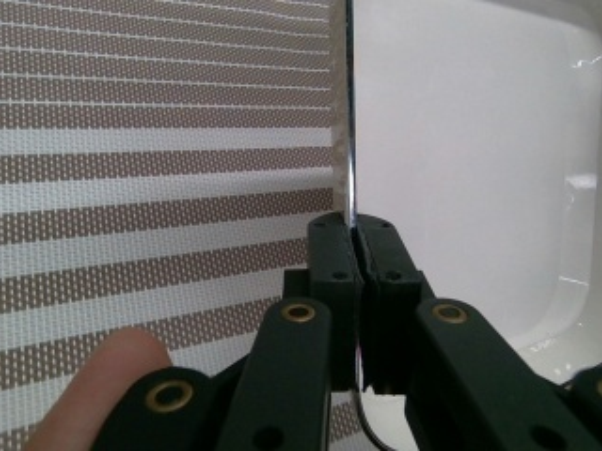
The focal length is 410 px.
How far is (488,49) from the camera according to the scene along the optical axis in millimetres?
153

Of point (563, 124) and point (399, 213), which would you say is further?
point (563, 124)

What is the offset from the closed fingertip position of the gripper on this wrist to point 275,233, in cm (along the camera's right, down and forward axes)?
(-2.3, -0.4, 6.0)

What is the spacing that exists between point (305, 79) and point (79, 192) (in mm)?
124

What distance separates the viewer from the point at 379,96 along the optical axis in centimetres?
13.1

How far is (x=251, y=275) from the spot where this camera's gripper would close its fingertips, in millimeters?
60

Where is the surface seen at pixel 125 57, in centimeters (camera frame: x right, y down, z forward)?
(-7.7, -7.4, 18.0)

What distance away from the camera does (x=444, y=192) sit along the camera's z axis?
152mm

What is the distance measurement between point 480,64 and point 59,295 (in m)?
0.171

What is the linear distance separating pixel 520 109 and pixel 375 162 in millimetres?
76

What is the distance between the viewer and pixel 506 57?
0.519 ft

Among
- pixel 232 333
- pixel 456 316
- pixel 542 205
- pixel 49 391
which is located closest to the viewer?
pixel 456 316

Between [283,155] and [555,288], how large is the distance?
0.137 metres

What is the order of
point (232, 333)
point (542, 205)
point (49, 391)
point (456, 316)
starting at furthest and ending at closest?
point (542, 205), point (232, 333), point (49, 391), point (456, 316)

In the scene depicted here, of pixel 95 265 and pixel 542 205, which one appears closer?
pixel 95 265

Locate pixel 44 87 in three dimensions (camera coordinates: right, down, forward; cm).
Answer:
(-10.0, -5.4, 16.1)

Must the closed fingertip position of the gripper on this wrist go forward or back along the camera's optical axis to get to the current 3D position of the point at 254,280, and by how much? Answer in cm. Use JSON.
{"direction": "forward", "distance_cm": 4.9}

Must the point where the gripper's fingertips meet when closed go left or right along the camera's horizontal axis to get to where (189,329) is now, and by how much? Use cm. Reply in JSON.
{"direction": "left", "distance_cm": 5.2}

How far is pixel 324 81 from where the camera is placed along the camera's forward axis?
0.723 feet

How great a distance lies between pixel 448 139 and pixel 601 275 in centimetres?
10.3

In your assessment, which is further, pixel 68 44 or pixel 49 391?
pixel 68 44

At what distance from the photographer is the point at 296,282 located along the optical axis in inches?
3.37

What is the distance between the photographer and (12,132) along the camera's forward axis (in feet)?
0.492

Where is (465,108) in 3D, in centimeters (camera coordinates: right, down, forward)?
(6.2, -4.4, 15.2)

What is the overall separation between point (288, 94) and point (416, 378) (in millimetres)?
166

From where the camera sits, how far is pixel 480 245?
0.537 ft

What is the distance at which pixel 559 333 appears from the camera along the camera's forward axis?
173mm
